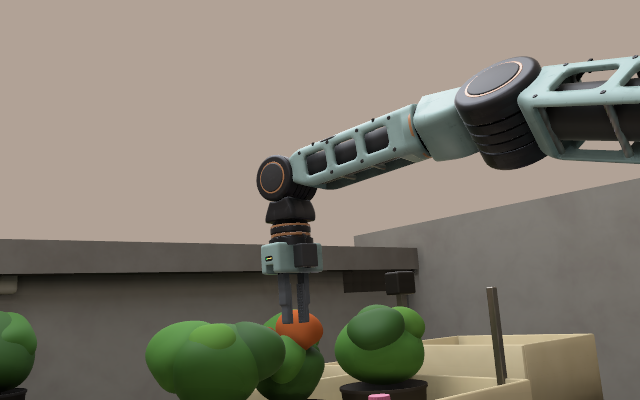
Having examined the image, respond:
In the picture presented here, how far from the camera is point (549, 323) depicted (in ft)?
9.884

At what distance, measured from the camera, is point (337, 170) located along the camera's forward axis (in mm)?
868

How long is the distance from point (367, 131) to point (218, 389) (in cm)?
70.0

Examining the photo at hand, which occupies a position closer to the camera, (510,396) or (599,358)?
(510,396)

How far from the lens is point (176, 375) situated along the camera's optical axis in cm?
127.0

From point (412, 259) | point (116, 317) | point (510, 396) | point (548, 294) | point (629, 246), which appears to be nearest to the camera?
point (510, 396)

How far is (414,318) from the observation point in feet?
5.400

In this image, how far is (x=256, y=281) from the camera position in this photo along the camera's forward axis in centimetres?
305.3

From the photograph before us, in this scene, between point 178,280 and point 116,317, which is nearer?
point 116,317

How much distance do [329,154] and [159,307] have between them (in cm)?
203.8

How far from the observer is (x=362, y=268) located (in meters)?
3.385

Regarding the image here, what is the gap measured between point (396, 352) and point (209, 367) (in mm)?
541

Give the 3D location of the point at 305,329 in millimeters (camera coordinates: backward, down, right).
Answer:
(-1487, 319, -36)

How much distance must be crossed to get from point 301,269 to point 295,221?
7.4cm

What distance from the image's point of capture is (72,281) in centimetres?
248.4

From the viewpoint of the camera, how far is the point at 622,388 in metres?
2.723

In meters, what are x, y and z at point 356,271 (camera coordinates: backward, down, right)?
(-3.502, 0.415, 0.212)

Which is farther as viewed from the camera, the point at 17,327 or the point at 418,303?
the point at 418,303

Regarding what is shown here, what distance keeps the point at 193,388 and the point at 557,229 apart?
7.499 feet

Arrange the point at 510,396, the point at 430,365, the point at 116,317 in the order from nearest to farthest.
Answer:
the point at 510,396
the point at 430,365
the point at 116,317

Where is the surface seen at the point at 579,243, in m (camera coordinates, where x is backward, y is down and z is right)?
(-2.920, 0.210, 1.255)

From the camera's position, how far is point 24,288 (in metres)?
2.364

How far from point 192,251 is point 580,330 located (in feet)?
6.138
